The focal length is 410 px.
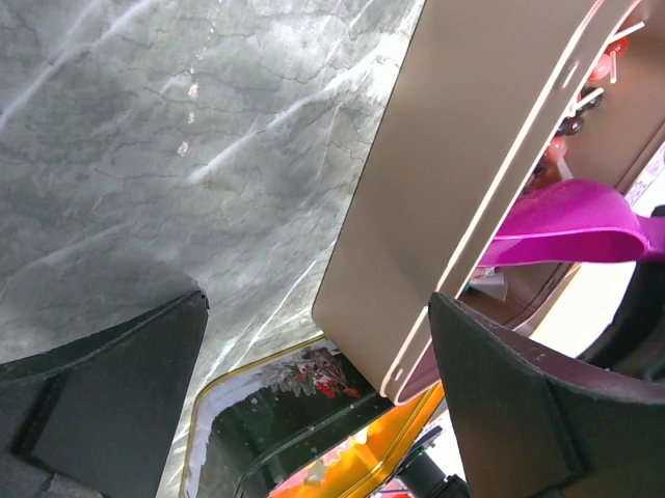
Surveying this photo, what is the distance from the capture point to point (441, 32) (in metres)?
0.132

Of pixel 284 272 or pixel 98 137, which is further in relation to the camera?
pixel 284 272

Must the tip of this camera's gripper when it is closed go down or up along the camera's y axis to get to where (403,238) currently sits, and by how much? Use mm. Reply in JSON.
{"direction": "up", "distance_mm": 23}

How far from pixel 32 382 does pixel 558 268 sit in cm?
30.2

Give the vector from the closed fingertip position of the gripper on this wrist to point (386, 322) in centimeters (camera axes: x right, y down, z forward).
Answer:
(2.9, 1.1, 1.9)

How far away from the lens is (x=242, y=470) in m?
0.165

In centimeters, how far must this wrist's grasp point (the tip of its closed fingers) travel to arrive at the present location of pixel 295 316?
5.7

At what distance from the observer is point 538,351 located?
0.296 ft

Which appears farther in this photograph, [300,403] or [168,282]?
[300,403]

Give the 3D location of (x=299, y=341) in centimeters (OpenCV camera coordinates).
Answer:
(-1.7, 4.9, 22.2)

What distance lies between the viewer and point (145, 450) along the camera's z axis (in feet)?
0.343

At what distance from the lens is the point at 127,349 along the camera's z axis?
94mm

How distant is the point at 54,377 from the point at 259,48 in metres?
0.091

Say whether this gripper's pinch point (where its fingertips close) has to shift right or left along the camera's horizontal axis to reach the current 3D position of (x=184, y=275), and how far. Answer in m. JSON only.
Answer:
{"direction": "left", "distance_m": 0.045}

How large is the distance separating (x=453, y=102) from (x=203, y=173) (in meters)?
0.083

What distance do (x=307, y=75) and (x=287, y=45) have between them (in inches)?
0.47

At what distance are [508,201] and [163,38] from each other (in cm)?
10.8

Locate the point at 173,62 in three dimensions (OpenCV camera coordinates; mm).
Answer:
(-38, -46, 98)

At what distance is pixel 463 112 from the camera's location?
12.9 cm

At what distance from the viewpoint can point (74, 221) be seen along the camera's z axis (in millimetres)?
105

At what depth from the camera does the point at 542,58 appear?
0.110 metres

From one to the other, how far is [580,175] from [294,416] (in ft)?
0.764

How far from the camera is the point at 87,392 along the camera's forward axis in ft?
0.262

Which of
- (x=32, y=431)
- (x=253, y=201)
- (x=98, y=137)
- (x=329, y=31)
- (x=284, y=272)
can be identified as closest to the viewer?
(x=32, y=431)

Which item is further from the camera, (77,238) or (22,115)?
(77,238)

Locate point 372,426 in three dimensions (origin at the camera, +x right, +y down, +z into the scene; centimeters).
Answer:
(3.6, 15.1, 34.9)

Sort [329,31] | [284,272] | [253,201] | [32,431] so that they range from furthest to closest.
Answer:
[284,272], [253,201], [329,31], [32,431]
